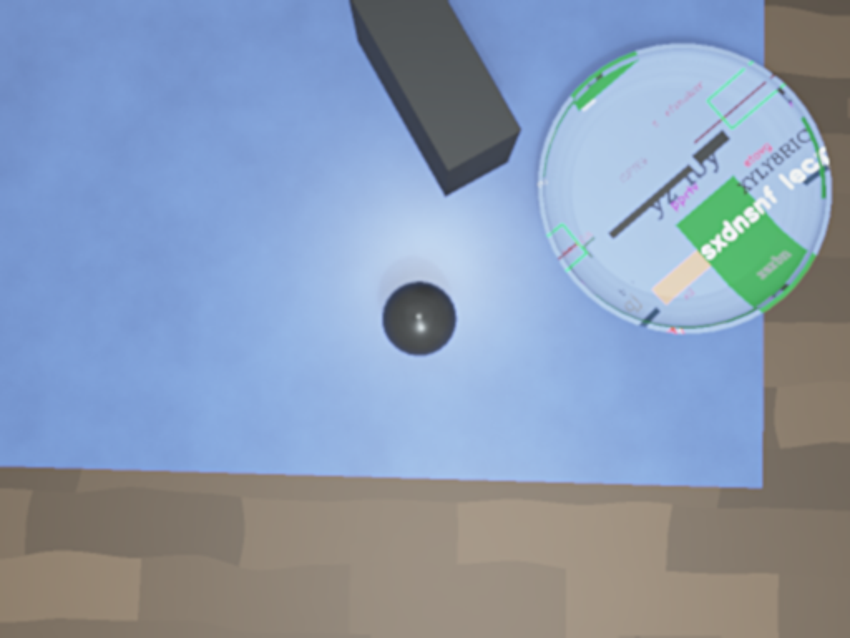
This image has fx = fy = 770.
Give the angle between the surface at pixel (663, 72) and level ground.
21 degrees.
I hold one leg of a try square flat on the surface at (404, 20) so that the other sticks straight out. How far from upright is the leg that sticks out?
0 degrees.
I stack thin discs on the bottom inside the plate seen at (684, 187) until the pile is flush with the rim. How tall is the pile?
1.1 centimeters.
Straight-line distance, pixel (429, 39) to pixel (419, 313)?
14.3 centimeters.
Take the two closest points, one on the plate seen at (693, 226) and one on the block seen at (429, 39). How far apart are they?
1.7 centimeters.
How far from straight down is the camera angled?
3 degrees.
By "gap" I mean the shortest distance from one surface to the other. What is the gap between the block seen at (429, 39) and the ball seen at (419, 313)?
5.4 centimeters.
